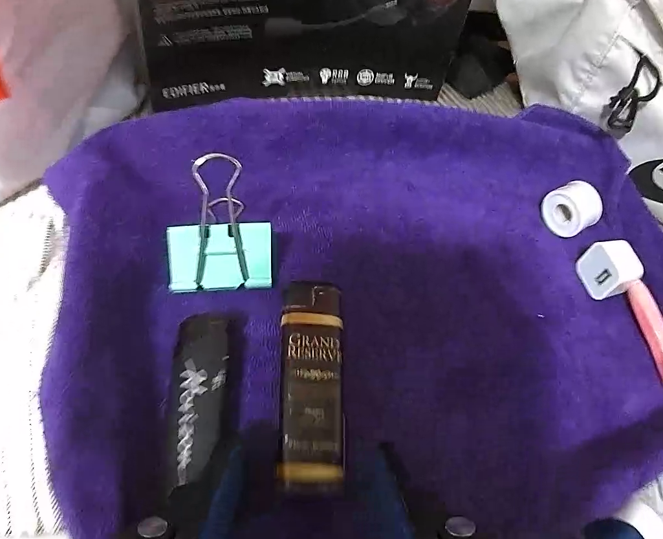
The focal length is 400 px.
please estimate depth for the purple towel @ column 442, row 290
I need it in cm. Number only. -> 17.5
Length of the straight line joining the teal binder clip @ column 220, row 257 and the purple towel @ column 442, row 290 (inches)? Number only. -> 3.8
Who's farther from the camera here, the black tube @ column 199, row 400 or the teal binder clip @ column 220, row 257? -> teal binder clip
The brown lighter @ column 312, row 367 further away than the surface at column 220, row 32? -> no
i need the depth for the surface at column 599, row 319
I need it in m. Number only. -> 0.184
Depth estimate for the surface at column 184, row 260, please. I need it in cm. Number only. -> 15.0
